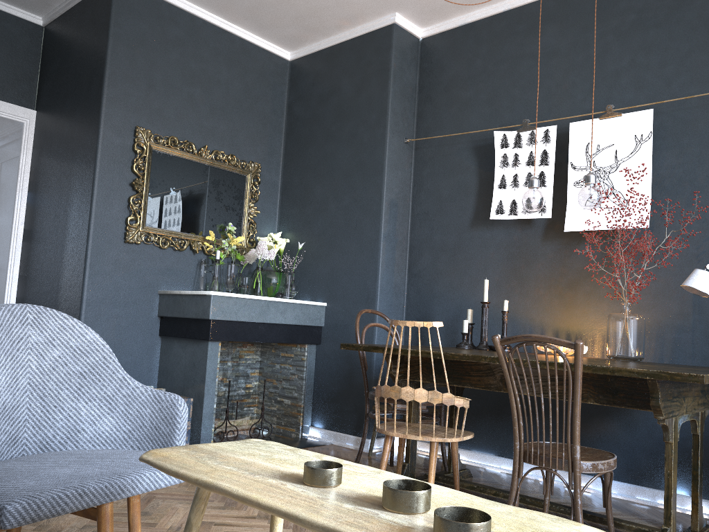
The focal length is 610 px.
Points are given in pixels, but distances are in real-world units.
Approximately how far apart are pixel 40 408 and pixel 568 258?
2.88 m

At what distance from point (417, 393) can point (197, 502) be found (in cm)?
156

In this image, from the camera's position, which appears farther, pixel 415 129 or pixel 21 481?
pixel 415 129

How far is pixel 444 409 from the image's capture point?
11.2 feet

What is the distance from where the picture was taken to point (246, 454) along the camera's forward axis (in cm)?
118

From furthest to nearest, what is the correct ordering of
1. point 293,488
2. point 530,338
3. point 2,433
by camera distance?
point 530,338
point 2,433
point 293,488

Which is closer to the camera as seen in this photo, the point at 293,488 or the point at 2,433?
the point at 293,488

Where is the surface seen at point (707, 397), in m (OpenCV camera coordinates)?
(1.54, 0.53, 2.67)

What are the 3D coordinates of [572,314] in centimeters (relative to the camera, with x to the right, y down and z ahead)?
(126, 22, 354)

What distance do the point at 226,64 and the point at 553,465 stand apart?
12.2 ft

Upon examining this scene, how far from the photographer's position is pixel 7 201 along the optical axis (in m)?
4.92

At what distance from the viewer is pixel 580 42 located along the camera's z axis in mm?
3681

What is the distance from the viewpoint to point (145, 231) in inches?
159

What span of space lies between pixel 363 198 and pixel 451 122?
2.62 feet

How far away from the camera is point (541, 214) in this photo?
3.63 m

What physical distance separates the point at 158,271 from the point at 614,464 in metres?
3.07

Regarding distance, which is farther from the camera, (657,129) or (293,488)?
(657,129)

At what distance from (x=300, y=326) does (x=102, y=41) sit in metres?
2.27

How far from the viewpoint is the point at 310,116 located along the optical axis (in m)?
4.79

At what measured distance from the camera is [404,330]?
4335 millimetres

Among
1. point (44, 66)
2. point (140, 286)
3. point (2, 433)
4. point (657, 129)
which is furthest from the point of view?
point (44, 66)

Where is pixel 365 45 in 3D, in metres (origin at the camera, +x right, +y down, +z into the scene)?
(0.08, -1.68, 4.47)

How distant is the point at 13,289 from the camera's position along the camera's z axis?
177 inches
